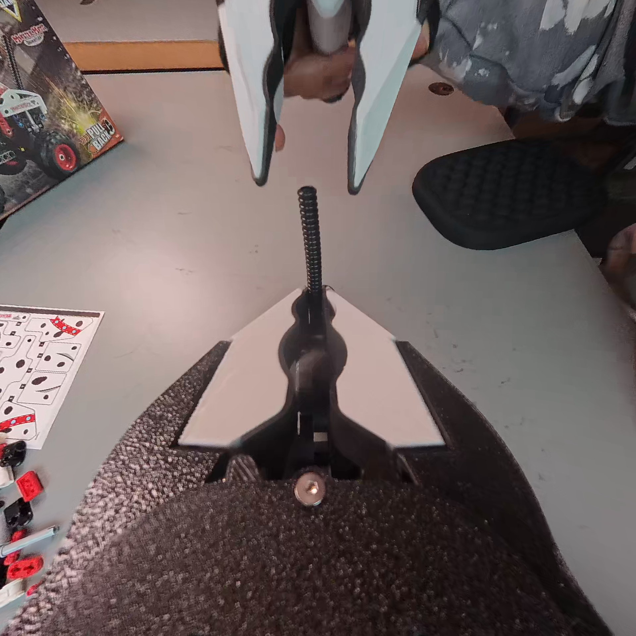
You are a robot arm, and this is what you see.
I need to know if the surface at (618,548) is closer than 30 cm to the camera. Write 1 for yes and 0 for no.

1

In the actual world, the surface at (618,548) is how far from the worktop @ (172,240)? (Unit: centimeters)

approximately 40.0 cm

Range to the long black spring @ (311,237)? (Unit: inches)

approximately 4.6 in

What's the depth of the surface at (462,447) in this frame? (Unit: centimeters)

approximately 6.3 cm

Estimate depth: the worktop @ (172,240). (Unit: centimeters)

approximately 26.5 cm

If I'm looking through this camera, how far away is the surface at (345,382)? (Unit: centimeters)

approximately 8.0 cm

